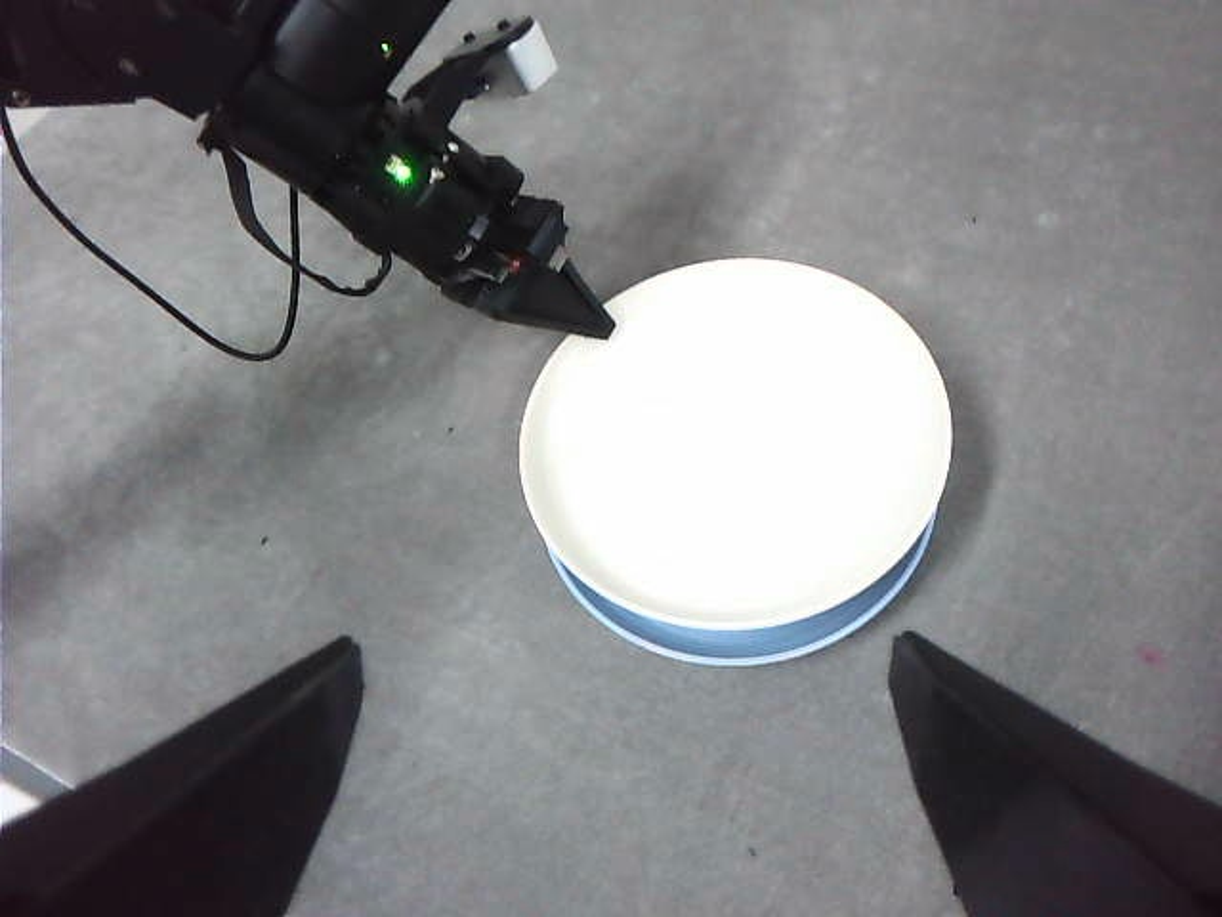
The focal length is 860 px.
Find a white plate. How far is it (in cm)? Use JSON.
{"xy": [736, 459], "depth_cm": 42.6}
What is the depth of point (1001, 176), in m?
0.542
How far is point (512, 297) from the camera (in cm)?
43.3
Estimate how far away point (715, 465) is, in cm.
42.7
